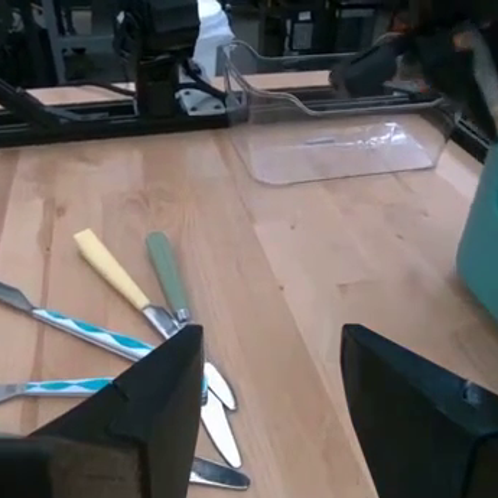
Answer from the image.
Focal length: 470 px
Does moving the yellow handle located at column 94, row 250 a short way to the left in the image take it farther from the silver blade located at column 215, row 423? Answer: yes
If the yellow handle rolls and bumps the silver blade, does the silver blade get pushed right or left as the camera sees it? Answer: right
